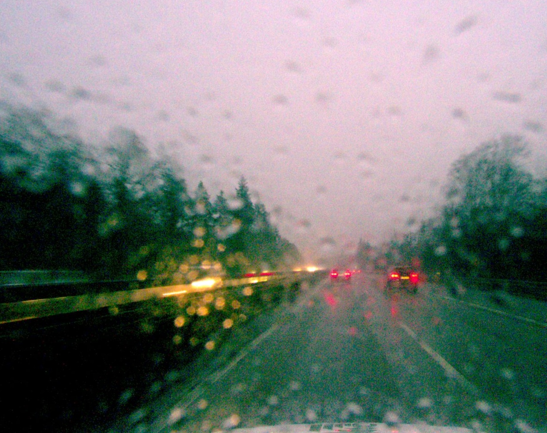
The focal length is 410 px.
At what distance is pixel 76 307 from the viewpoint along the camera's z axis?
6927 millimetres

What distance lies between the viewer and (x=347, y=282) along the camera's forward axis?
3566cm

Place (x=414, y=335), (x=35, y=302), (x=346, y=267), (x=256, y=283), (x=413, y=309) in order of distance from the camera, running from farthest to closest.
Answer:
(x=346, y=267) > (x=413, y=309) > (x=256, y=283) > (x=414, y=335) > (x=35, y=302)

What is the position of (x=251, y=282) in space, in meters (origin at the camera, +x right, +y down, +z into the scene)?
(-0.95, 2.95, 18.83)

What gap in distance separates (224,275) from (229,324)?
1259cm

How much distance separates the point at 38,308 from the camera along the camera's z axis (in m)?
6.06

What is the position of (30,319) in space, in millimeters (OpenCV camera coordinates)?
(-3418, 1476, 6392)

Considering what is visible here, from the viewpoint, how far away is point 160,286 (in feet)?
31.1

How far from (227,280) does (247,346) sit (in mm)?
6558

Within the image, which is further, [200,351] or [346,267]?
[346,267]

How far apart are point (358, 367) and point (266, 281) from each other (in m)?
16.7

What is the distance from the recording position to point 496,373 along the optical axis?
17.1ft

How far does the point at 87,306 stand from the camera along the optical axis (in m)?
7.07

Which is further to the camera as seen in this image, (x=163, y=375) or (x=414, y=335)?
(x=414, y=335)

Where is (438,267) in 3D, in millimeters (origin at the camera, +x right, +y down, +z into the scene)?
(16773, 4980, 40013)

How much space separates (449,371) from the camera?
18.4 ft

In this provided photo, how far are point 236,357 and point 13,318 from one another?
3.21 m

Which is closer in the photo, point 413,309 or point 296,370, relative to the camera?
point 296,370

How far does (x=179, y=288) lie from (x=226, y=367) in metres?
4.73

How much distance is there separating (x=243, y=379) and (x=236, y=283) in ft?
35.5

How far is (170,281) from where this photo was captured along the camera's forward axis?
974 centimetres

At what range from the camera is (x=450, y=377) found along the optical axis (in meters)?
5.36

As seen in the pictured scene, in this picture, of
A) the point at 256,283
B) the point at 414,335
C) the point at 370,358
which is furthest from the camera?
the point at 256,283
